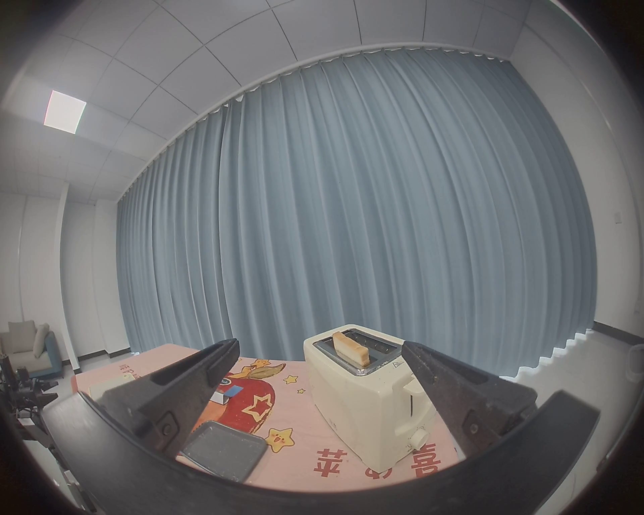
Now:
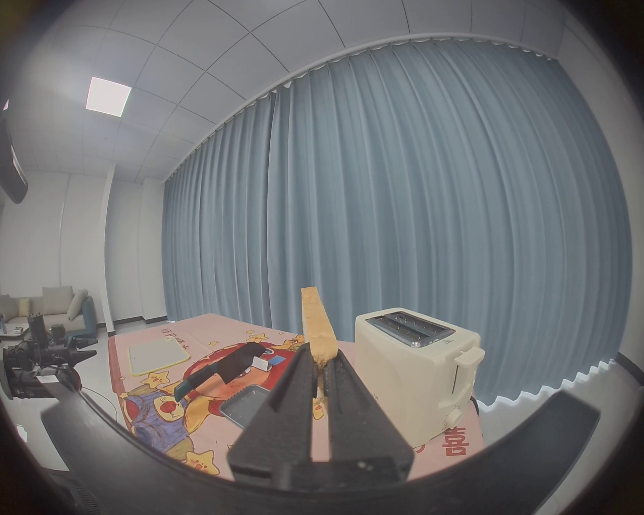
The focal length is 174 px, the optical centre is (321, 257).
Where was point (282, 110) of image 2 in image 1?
[233, 124]
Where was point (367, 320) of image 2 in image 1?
[315, 344]
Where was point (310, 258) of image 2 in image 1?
[267, 275]
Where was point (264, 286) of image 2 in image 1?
[222, 309]
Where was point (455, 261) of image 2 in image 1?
[412, 264]
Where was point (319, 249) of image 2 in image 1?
[274, 265]
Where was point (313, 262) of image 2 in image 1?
[270, 279]
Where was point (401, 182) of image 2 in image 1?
[351, 192]
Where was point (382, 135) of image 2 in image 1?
[331, 146]
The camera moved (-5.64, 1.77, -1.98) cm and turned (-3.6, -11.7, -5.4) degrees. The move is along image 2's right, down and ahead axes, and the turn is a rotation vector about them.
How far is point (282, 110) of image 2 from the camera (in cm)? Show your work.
Same point in image 1: (233, 124)
Lens distortion: too large to triangulate
Depth ≈ 132.3 cm
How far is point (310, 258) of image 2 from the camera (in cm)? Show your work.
Same point in image 1: (267, 275)
Lens distortion: small
Without the rotation = (267, 275) rotated by (3.6, 11.7, 5.4) degrees = (303, 260)
Parallax in x = 303 - 310 = -7 px, too small to triangulate
Depth ≈ 124.2 cm
